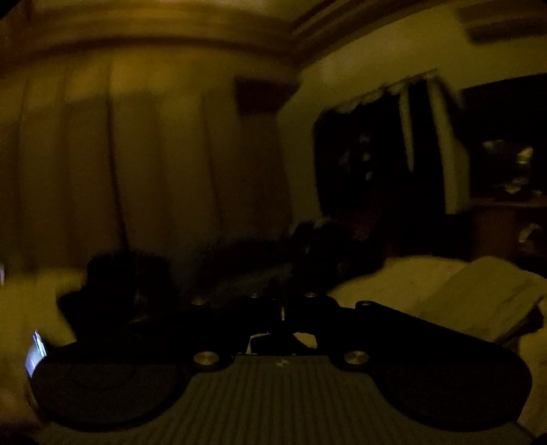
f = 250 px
**Question:** So how far away from us is pixel (247, 181) in this picture, in meters? Just the number.
**Answer:** 2.14

**Question:** which is nearer, pixel (265, 150) or pixel (429, 71)
**Answer:** pixel (429, 71)

**Question:** Give the depth of pixel (301, 39) relative to the camera. Answer in meters. Just the number.
**Answer:** 2.12

**Question:** Where along the depth axis is pixel (263, 85), counting from the camera, in meters? Just the number.
**Answer:** 2.28

**Question:** What's the distance from my viewpoint to pixel (311, 37), in meters? Just the number.
**Answer:** 2.03

**Question:** how far is pixel (257, 66) from pixel (311, 37) in real life
Answer in meters. Just the number.
**Answer:** 0.62

**Question:** What is the depth value of pixel (257, 66), in meters? Just the number.
**Answer:** 2.22

